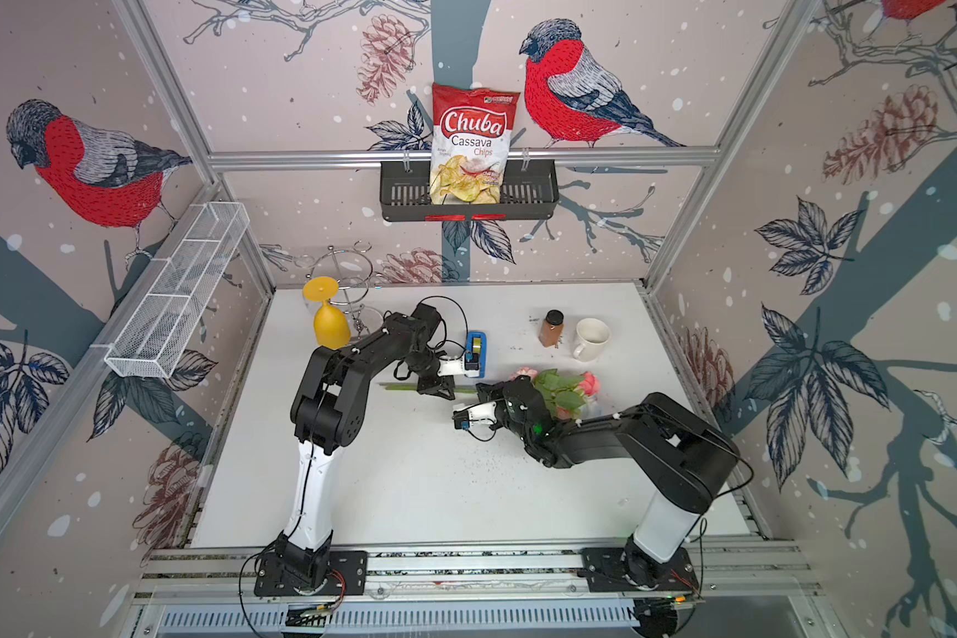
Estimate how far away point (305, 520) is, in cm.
62.3
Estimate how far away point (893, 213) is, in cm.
58.3
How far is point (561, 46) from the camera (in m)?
0.81
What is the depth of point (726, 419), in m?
0.96
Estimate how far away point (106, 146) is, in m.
0.69
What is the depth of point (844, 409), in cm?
66.7
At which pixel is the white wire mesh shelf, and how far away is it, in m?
(151, 339), 0.717 m
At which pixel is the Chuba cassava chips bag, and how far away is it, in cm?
(470, 128), 84.4 cm
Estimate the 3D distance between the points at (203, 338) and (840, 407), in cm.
127.7
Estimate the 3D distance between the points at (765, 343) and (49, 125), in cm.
131.1
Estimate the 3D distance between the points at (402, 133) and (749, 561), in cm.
114.0
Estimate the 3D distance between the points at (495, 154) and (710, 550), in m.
0.91
